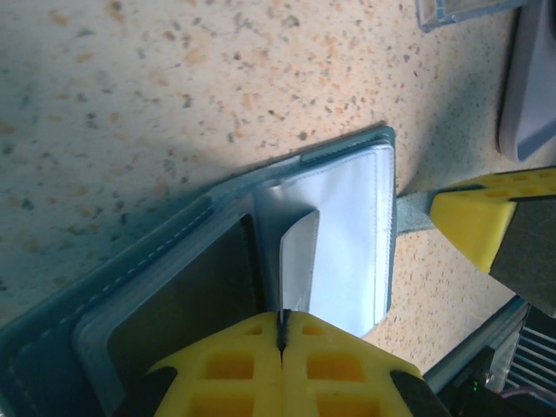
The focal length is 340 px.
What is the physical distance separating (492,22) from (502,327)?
1.452 feet

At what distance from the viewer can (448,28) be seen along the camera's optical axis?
0.170m

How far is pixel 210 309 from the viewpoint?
0.096 m

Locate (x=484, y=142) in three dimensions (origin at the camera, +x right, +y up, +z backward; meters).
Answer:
(0.150, 0.048, -0.243)

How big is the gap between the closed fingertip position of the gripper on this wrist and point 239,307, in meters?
0.018

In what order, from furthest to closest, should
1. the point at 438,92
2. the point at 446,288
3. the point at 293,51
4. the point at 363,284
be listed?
the point at 446,288 → the point at 438,92 → the point at 363,284 → the point at 293,51

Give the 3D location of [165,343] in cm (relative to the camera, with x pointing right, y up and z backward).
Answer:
(-2.9, -3.5, -8.6)

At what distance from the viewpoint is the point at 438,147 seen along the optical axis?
0.196 metres

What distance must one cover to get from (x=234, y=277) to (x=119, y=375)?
0.039 meters

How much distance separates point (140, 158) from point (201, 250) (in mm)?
29

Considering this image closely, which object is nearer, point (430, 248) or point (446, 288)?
point (430, 248)

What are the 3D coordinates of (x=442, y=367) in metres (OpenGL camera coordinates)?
(0.162, -0.157, -0.330)

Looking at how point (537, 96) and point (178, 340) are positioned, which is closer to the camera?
point (178, 340)

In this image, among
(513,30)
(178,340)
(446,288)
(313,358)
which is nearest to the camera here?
(313,358)

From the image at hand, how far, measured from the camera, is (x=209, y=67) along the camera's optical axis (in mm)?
92

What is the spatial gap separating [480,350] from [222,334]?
0.460m

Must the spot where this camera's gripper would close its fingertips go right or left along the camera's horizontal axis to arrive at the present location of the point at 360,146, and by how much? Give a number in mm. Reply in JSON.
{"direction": "right", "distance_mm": 33}

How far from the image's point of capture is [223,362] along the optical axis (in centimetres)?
7.0

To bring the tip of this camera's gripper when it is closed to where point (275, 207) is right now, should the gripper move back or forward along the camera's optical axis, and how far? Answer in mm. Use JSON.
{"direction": "forward", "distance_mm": 20}

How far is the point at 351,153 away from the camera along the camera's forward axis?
136mm

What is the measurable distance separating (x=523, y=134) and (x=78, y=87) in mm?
335

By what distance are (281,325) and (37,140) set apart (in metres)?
0.067

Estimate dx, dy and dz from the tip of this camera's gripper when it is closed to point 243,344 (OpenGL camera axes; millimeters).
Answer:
(-9, 5, 22)

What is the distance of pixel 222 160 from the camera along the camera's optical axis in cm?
10.3

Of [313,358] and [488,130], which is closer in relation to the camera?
[313,358]

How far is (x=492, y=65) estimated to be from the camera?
0.712 feet

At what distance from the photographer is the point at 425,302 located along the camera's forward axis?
24.8 centimetres
